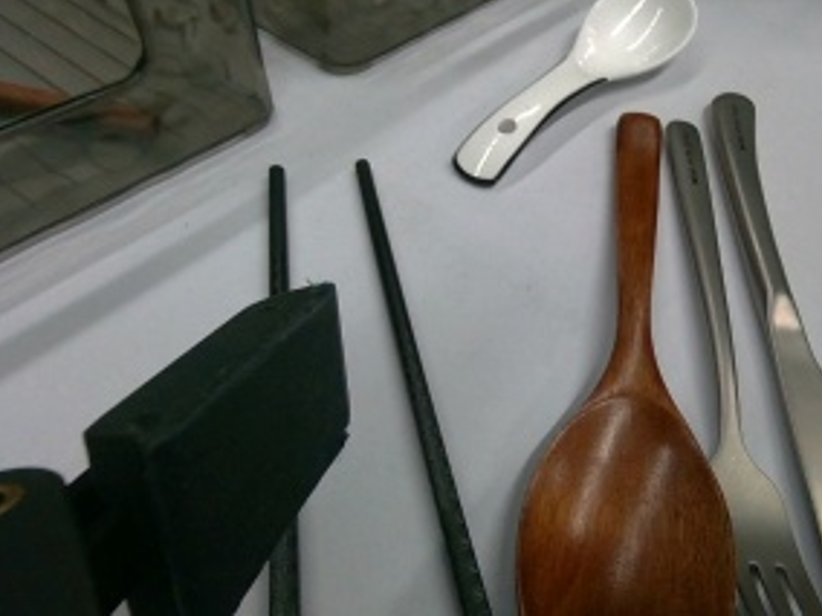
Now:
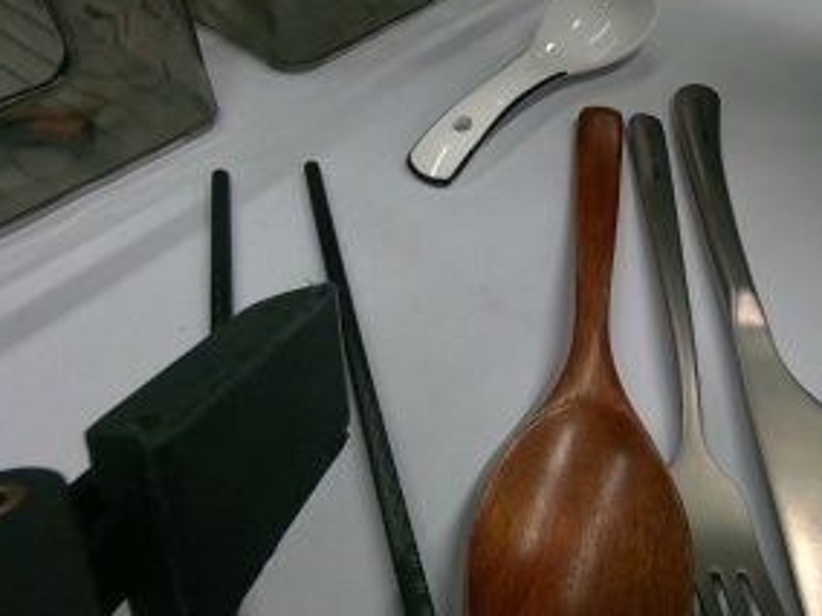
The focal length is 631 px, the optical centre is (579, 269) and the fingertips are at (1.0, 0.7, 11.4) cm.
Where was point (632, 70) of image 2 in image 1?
[669, 77]
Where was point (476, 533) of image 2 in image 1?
[524, 518]
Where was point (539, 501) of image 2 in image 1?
[584, 491]
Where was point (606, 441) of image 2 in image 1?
[648, 435]
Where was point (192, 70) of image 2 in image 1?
[251, 71]
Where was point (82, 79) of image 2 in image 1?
[154, 78]
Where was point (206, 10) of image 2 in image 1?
[263, 13]
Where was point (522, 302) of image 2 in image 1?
[565, 299]
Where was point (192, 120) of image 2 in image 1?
[249, 117]
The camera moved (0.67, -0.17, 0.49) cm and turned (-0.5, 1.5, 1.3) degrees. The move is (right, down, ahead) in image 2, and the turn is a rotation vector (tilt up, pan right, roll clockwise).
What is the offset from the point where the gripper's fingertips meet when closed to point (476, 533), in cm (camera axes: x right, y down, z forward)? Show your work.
Same point in image 1: (524, 518)
Lens distortion: small
Without the rotation = (524, 518) rotated by (0.5, -1.5, -1.3) degrees = (513, 514)
Shift in x = 513 - 476 = 37 px
Pixels from centre = 513 - 579 = -66 px
Depth = (focal length × move right - pixels from centre × move ahead) / shift = (631 × 0.67 - (-66) × 0.49) / 37 = (422.77 - (-32.34)) / 37 = 455.11 / 37 = 12.3 cm
Right of the camera = (x - centre x) × depth / focal length = (476 - 579) × 12.3 / 631 = -2.0 cm
Down from the camera = (y - centre y) × depth / focal length = (533 - 269) × 12.3 / 631 = 5.1 cm
From the fingertips = (right, down, depth) - fingertips = (-2.0, 5.1, 12.3) - (1.0, 0.7, 11.4) = (-3.0, 4.4, 0.9) cm
Between the fingers? no
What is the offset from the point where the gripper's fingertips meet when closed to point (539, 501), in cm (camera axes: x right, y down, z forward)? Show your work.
Same point in image 1: (584, 491)
Lens distortion: small
Without the rotation = (584, 491) rotated by (0.5, -1.5, -1.3) degrees = (572, 485)
Shift in x = 572 - 539 = 33 px
Pixels from centre = 572 - 579 = -7 px
Depth = (focal length × move right - pixels from centre × move ahead) / shift = (631 × 0.67 - (-7) × 0.49) / 33 = (422.77 - (-3.43)) / 33 = 426.2 / 33 = 12.9 cm
Right of the camera = (x - centre x) × depth / focal length = (539 - 579) × 12.9 / 631 = -0.8 cm
Down from the camera = (y - centre y) × depth / focal length = (501 - 269) × 12.9 / 631 = 4.7 cm
From the fingertips = (right, down, depth) - fingertips = (-0.8, 4.7, 12.9) - (1.0, 0.7, 11.4) = (-1.8, 4.0, 1.5) cm
Between the fingers? no
